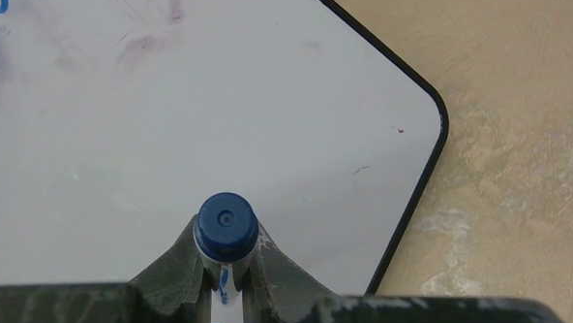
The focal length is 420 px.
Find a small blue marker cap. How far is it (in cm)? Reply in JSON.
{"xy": [225, 229], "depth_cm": 10.5}
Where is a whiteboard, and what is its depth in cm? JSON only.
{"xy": [85, 71], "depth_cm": 18.9}
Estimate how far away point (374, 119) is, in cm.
24.1
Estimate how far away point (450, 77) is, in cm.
29.0
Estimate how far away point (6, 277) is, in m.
0.172
